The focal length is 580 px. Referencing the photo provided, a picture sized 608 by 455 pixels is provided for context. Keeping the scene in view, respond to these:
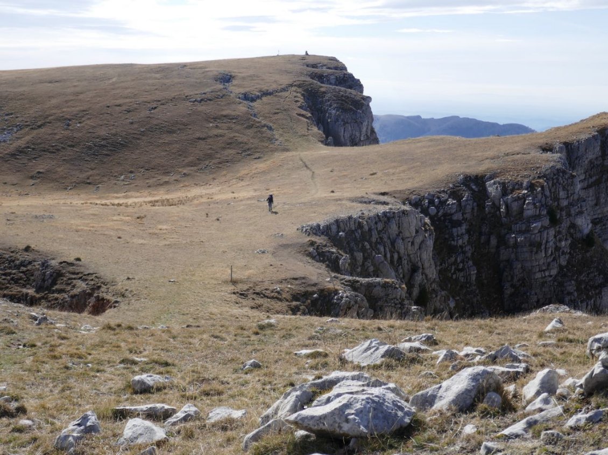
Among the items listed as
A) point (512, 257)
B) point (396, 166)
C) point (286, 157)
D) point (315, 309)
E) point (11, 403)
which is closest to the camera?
point (11, 403)

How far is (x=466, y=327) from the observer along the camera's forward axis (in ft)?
61.9

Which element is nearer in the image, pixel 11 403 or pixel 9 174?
pixel 11 403

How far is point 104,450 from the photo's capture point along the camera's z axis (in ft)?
30.7

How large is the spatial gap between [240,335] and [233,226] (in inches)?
984

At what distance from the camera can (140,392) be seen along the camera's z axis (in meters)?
12.8

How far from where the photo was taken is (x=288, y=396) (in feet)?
33.3

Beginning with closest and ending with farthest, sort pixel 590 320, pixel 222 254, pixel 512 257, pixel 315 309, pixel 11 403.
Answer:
pixel 11 403 → pixel 590 320 → pixel 315 309 → pixel 222 254 → pixel 512 257

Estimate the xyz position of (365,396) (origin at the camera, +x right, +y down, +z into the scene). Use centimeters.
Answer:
(93, 256, 884)

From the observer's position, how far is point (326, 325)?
65.8 ft

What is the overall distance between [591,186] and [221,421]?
67697mm

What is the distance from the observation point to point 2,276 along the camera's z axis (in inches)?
1243

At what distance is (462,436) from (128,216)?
41841 mm

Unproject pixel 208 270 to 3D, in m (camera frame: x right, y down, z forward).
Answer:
(-5.15, 2.32, 31.44)

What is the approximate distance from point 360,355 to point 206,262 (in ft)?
67.1

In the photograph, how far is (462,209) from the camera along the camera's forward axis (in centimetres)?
5331

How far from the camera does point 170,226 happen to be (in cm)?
4322

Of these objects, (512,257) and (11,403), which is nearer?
(11,403)

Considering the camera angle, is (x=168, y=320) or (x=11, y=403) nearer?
(x=11, y=403)

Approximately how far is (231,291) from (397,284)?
10850 millimetres

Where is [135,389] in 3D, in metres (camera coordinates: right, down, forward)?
(-3.71, 3.57, 12.82)

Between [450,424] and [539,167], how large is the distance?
52680 millimetres

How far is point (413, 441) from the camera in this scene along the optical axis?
8.49m
